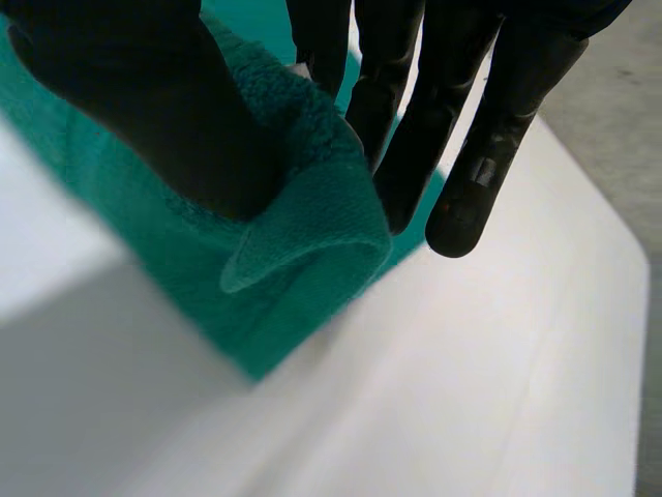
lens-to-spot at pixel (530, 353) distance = 316 millimeters
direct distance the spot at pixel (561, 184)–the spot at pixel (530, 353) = 317 millimeters
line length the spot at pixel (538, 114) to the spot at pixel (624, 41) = 125 millimeters
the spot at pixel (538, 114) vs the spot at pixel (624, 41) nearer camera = the spot at pixel (624, 41)
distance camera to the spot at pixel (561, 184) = 539 millimeters
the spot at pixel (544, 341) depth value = 334 millimeters
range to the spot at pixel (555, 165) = 550 millimeters
